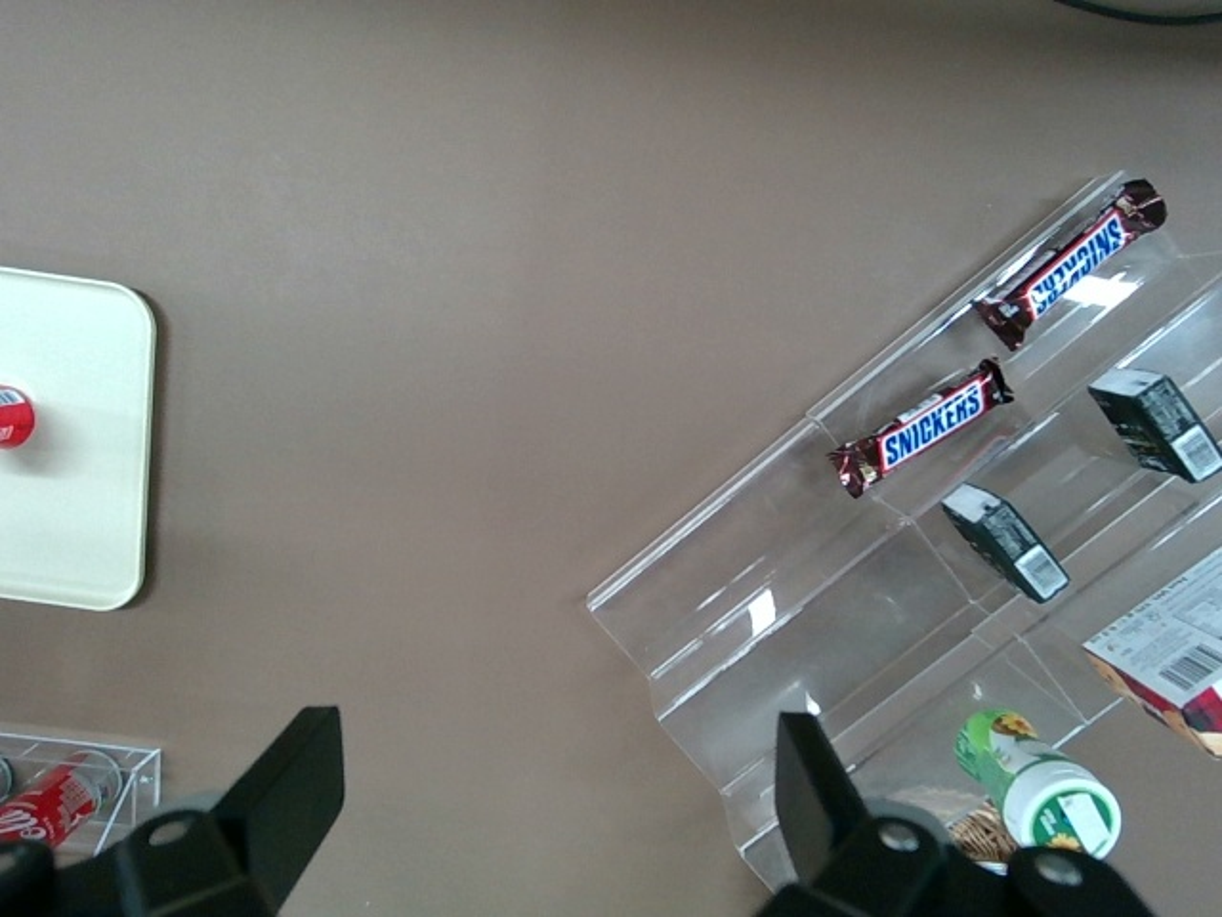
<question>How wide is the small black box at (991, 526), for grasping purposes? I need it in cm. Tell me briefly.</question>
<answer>Around 3.2 centimetres, I'd say.</answer>
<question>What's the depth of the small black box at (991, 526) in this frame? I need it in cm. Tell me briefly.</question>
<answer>Maybe 46.6 centimetres.</answer>
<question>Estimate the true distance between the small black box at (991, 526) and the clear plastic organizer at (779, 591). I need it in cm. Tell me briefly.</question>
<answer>Close to 17.9 centimetres.</answer>
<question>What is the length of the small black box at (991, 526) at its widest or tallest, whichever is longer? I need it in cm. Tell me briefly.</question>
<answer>around 8.4 centimetres</answer>
